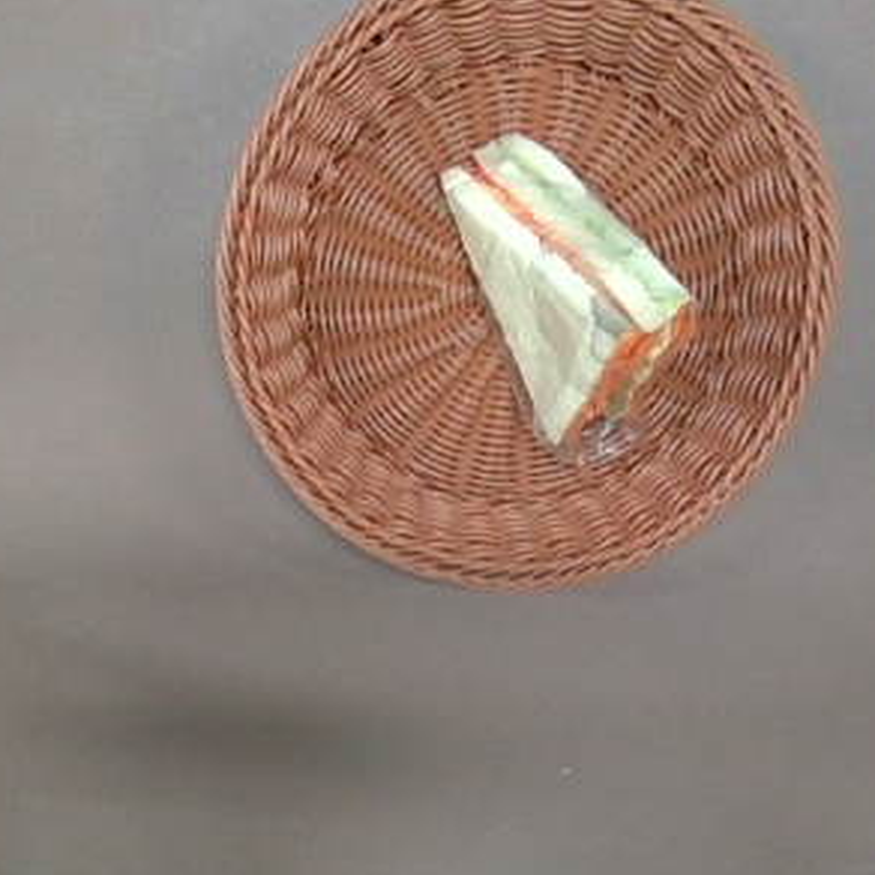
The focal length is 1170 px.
Given the basket at pixel x=364, y=349 and the sandwich at pixel x=591, y=310, the object that is smaller in reality is the sandwich.
If the basket at pixel x=364, y=349 were picked up and set down at the sandwich at pixel x=591, y=310, it would have traveled across the image to the right.
